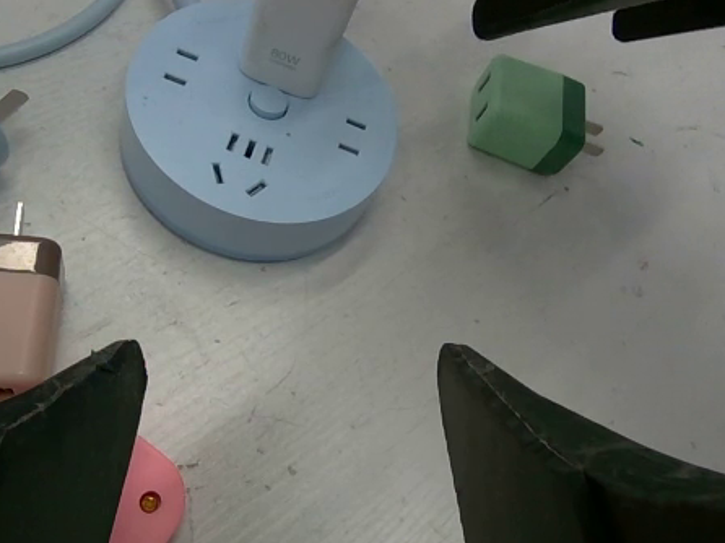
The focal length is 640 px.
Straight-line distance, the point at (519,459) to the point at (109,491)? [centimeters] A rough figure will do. 8
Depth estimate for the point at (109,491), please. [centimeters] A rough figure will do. 12
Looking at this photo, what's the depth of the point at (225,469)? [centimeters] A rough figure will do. 20
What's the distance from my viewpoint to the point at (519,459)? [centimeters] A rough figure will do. 9
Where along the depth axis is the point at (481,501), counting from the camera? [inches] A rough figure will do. 4
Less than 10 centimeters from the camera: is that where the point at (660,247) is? No.
